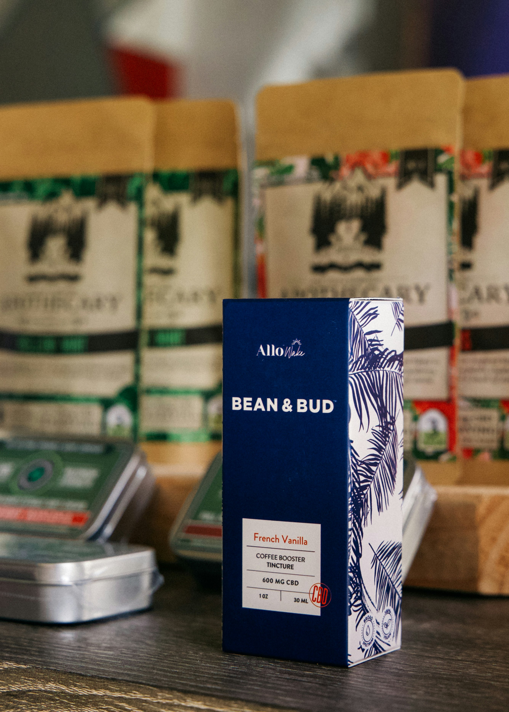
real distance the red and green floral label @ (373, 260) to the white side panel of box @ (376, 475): 5 inches
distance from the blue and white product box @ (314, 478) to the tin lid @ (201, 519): 4 inches
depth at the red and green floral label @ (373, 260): 19 inches
